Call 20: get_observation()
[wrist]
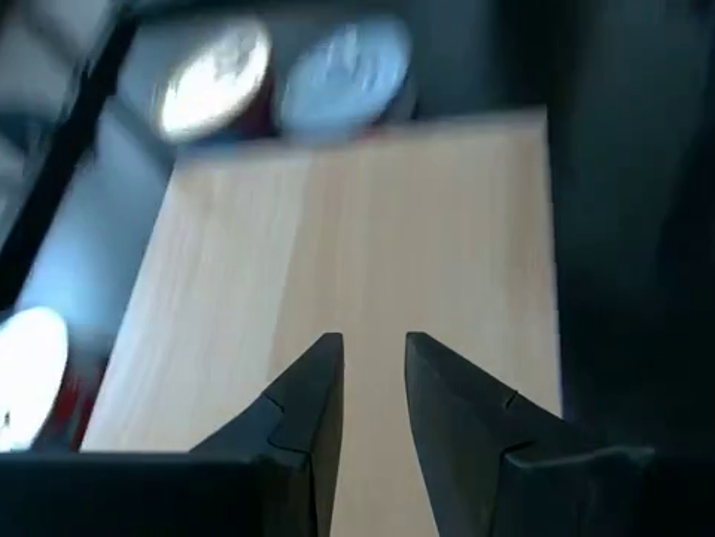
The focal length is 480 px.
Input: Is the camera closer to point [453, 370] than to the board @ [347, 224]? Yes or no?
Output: yes
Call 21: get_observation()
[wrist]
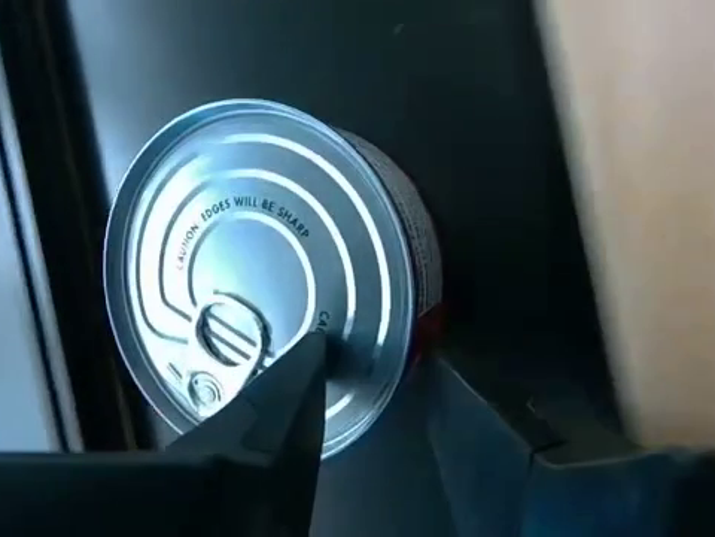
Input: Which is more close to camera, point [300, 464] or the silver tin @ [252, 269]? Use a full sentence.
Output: Depth-wise, of point [300, 464] and the silver tin @ [252, 269], the nearer is point [300, 464].
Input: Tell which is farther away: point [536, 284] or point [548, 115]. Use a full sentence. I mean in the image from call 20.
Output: From the camera's viewpoint, the farther of point [536, 284] and point [548, 115] is point [548, 115].
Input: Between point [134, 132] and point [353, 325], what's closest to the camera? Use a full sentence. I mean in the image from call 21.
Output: Weighing point [134, 132] against point [353, 325] for camera distance, the nearer is point [353, 325].
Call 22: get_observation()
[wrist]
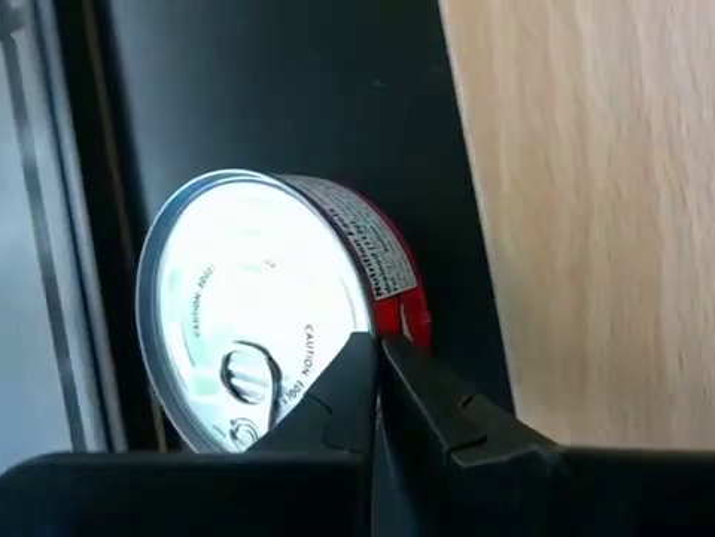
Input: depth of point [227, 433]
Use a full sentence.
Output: The scene depth at point [227, 433] is 0.130 meters.
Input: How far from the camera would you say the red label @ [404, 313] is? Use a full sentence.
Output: From where the picture was taken, the red label @ [404, 313] is about 0.117 meters away.
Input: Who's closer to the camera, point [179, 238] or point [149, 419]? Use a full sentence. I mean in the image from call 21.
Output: Comparing how far point [179, 238] and point [149, 419] are from the camera, the nearer is point [179, 238].
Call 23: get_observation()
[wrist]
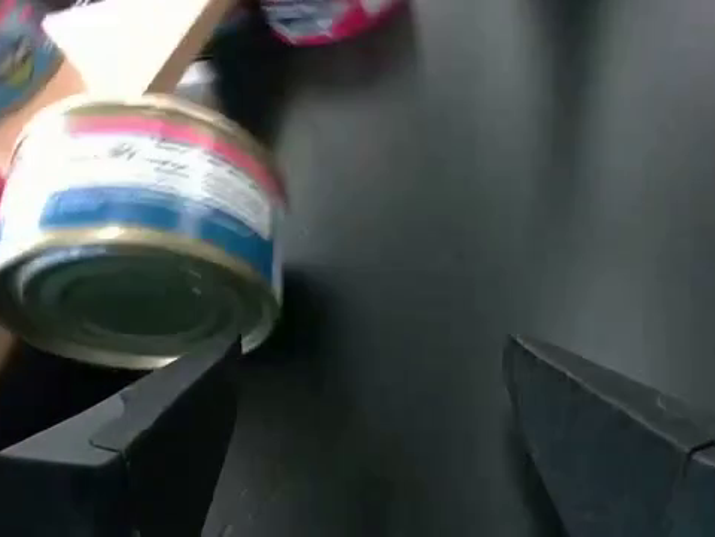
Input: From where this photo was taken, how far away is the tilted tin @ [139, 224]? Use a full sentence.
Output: Relative to the camera, the tilted tin @ [139, 224] sits at a depth of 0.111 meters.
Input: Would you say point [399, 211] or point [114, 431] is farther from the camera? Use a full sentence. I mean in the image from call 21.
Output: Between point [114, 431] and point [399, 211], the one that lies farther from the camera is point [114, 431].
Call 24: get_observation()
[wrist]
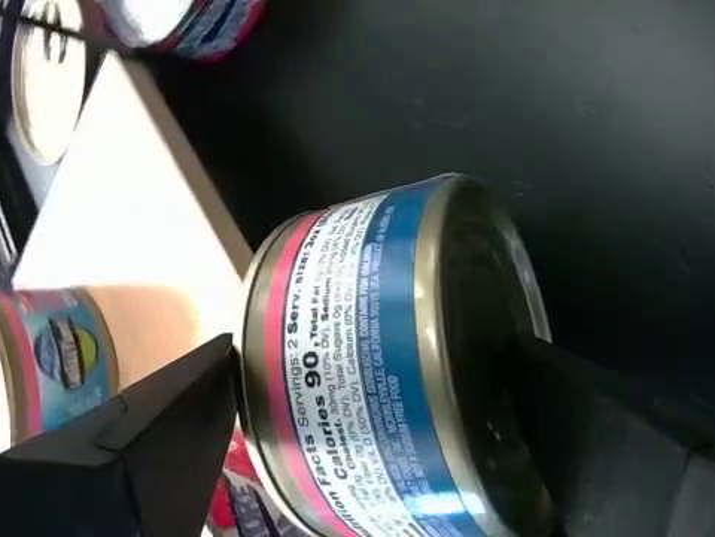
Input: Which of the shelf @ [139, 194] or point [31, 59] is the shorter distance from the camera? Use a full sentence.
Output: Between the shelf @ [139, 194] and point [31, 59], the lens is nearest to the shelf @ [139, 194].
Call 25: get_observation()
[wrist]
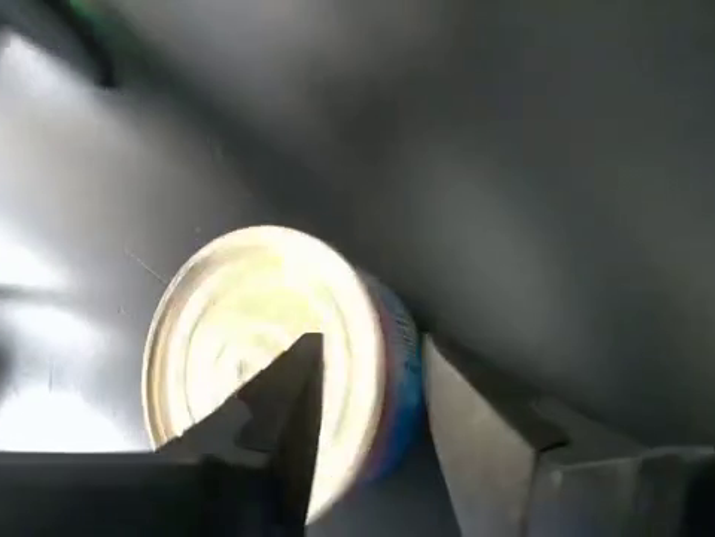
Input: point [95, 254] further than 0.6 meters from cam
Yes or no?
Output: no
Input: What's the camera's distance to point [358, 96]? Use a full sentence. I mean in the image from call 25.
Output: Seen from the camera, point [358, 96] lies at a depth of 0.196 meters.
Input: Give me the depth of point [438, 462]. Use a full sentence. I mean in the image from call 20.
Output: Point [438, 462] has a depth from the camera of 0.082 meters.
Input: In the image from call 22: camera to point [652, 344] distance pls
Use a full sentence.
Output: Point [652, 344] has a depth from the camera of 0.100 meters.
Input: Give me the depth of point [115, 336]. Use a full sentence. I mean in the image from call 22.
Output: The image puts point [115, 336] at a depth of 0.215 meters.
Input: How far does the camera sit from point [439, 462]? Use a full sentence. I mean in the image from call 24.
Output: Point [439, 462] is at a depth of 0.080 meters.
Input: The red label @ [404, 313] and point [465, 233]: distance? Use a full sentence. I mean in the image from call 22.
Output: Between the red label @ [404, 313] and point [465, 233], the distance is 0.049 meters.
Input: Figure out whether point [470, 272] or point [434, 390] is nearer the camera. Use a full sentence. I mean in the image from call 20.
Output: Comparing how far point [434, 390] and point [470, 272] are from the camera, the nearer is point [434, 390].
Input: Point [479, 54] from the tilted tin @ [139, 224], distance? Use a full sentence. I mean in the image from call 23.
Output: As the crow flies, point [479, 54] to the tilted tin @ [139, 224] is 0.174 meters.
